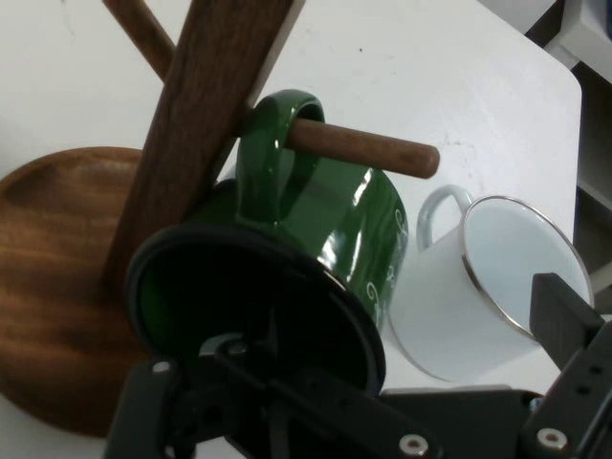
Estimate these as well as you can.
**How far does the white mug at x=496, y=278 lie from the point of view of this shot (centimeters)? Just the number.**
34.5

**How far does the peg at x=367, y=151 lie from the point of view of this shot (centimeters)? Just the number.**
16.3

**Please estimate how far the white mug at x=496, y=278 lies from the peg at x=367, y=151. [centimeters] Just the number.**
21.1

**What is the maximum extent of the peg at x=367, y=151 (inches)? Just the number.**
1.7

